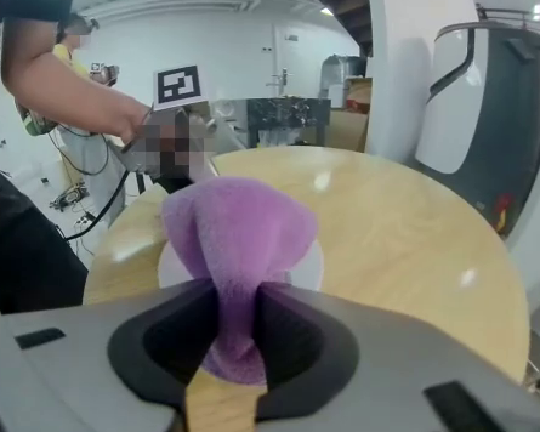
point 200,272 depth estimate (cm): 10
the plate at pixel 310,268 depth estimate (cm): 17
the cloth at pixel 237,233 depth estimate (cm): 10
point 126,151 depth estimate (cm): 17
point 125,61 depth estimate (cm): 163
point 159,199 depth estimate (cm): 26
